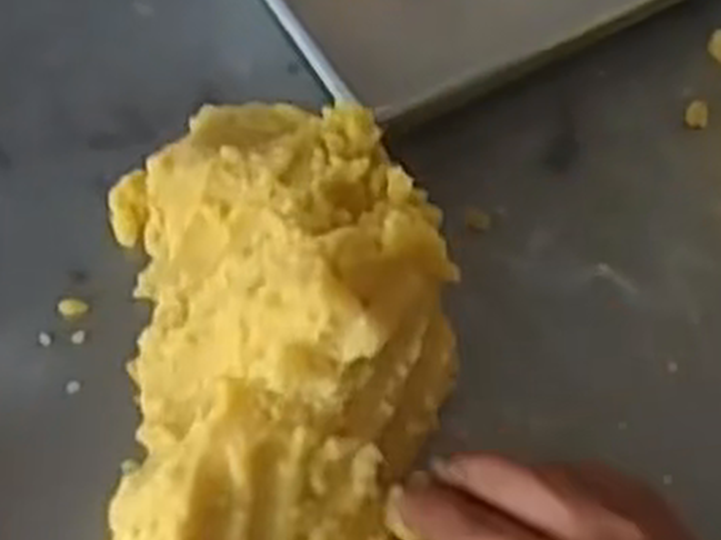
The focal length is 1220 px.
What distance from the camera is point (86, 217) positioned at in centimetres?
52.1

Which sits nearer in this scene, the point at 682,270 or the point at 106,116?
the point at 682,270

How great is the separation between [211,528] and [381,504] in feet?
0.188

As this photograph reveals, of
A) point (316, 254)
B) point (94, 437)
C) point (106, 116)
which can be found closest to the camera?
point (316, 254)

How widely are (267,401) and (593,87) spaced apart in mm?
218

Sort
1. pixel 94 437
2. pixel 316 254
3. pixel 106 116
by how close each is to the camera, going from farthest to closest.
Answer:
pixel 106 116 > pixel 94 437 > pixel 316 254

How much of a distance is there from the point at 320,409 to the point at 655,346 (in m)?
0.141

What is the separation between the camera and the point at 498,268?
498 mm

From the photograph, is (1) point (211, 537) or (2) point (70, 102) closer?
(1) point (211, 537)

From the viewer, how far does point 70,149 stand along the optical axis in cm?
54.1

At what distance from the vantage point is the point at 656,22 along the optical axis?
0.546 meters

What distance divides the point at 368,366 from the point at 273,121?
13.0 centimetres

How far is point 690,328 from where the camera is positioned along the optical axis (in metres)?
0.478

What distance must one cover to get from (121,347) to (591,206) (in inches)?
7.80

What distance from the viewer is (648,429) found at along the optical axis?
0.455m

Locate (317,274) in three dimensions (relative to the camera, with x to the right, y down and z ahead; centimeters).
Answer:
(-1.4, 0.1, 40.4)

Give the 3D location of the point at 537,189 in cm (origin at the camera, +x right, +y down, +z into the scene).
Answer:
(7.6, -3.4, 51.6)

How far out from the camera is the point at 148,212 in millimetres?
500

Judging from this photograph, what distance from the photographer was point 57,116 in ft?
1.793

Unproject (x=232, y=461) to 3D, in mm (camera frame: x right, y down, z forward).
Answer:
(-42, 63, 421)

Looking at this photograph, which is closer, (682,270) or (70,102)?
(682,270)

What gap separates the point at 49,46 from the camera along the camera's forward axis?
55.8 cm

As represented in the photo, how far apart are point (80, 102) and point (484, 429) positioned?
9.16 inches
